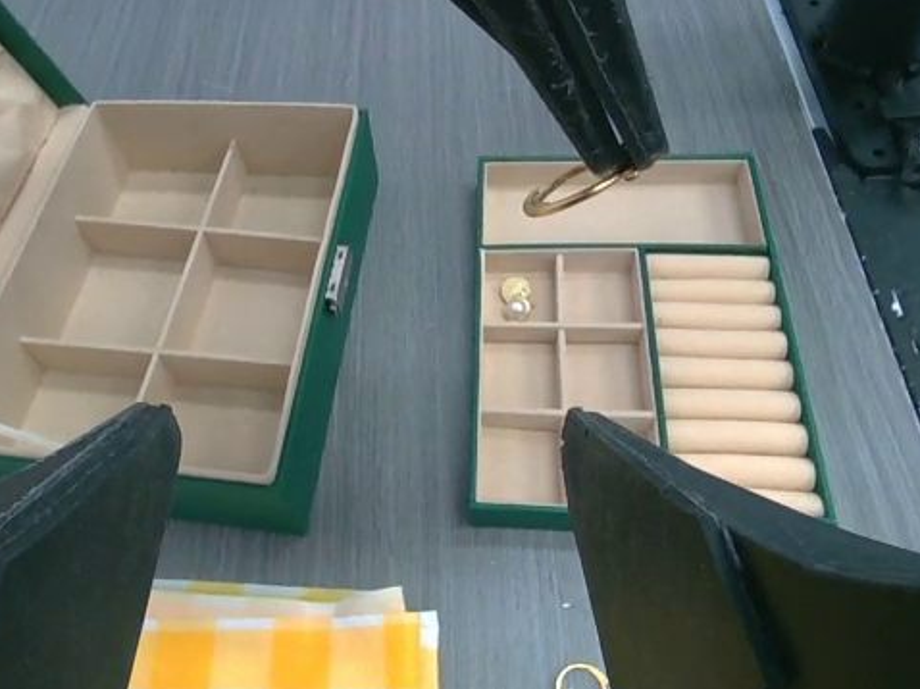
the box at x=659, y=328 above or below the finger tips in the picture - Above.
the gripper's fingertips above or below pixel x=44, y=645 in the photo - Above.
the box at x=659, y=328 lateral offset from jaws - Right: 14.2 cm.
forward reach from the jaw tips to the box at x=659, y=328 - 16.1 cm.
